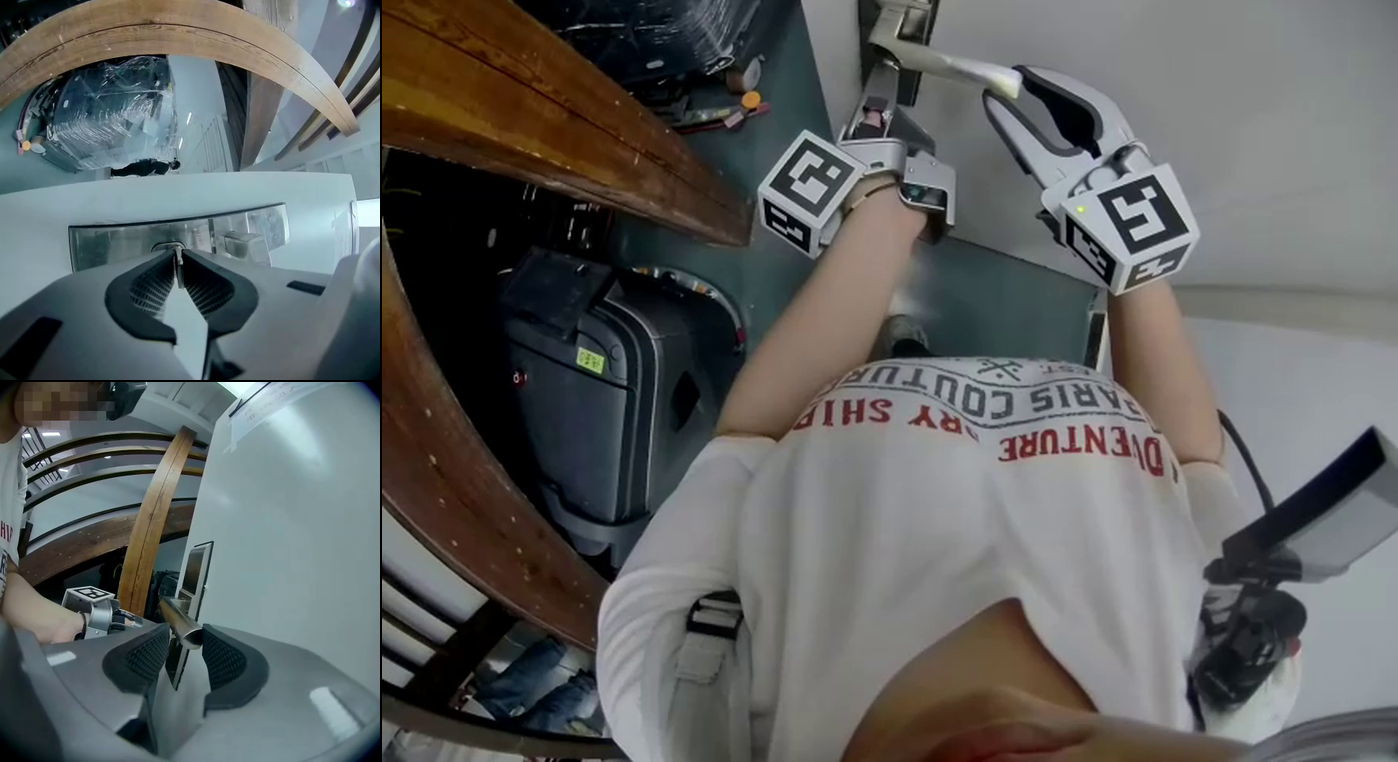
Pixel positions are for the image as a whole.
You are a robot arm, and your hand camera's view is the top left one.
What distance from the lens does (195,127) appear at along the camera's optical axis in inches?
111.99

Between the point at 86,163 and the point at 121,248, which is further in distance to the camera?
the point at 86,163

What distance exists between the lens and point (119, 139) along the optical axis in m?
0.675

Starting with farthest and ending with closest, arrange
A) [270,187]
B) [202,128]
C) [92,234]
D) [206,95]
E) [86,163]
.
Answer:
1. [202,128]
2. [206,95]
3. [86,163]
4. [270,187]
5. [92,234]

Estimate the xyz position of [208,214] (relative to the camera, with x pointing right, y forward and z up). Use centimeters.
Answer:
(2.6, 16.0, -3.3)

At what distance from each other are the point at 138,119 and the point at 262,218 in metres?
0.738

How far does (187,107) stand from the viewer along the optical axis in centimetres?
242.3

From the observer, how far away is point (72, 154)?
67.7 centimetres

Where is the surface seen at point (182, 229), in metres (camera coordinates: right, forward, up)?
(-0.008, 0.144, -0.048)

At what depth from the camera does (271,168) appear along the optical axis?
1374 mm

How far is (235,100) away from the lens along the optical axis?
0.917 m

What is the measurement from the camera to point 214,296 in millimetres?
65

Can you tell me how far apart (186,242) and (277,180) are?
8.09 inches

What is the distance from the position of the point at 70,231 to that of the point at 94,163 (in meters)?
1.154

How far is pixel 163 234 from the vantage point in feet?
0.453

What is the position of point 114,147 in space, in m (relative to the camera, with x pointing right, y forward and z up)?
(-0.536, 0.740, 0.309)

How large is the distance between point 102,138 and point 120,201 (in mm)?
754

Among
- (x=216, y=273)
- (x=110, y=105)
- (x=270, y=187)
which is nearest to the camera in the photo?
(x=216, y=273)

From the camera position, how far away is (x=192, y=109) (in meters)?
2.470

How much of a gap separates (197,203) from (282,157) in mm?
1569

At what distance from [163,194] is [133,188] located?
1.57 inches

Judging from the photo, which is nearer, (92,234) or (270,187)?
(92,234)

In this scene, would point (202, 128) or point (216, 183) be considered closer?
point (216, 183)
